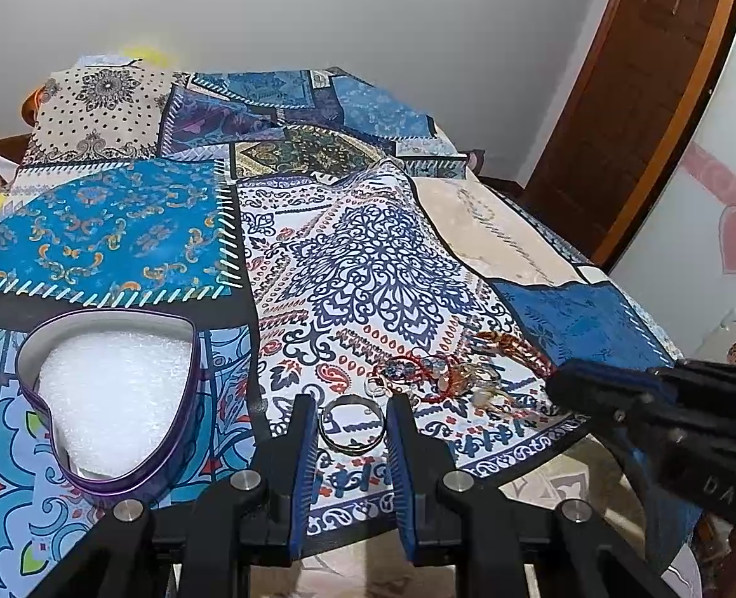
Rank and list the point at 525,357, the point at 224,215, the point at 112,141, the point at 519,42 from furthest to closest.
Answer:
the point at 519,42 → the point at 112,141 → the point at 224,215 → the point at 525,357

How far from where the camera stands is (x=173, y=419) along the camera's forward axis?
0.466 feet

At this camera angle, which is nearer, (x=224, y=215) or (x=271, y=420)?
(x=271, y=420)

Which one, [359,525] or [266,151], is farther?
[266,151]

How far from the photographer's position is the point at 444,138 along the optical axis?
0.773m

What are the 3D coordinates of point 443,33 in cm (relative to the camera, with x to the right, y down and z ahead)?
(33.7, -115.5, 138.9)

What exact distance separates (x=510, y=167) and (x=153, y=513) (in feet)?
7.958

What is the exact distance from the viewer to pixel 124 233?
0.253 metres

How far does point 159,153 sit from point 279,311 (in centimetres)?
41.4

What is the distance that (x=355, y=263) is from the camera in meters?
0.234

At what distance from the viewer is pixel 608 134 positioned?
156.2 centimetres

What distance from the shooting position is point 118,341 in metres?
0.172

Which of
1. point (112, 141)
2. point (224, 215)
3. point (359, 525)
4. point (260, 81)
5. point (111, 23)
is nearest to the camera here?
point (359, 525)

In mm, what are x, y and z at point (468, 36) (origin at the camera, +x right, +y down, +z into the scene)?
(465, -1186, 1432)

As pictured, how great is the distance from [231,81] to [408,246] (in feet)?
2.105

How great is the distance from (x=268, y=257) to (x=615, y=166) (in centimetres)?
190.3

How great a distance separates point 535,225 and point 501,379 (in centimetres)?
29.3

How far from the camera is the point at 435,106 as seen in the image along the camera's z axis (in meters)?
1.671

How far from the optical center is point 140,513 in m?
0.061

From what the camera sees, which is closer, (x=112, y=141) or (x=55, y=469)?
(x=55, y=469)

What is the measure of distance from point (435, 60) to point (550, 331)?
1.648m

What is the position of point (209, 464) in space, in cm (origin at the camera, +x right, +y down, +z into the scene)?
(-7.0, 7.3, 15.1)

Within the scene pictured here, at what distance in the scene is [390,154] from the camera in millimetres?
642
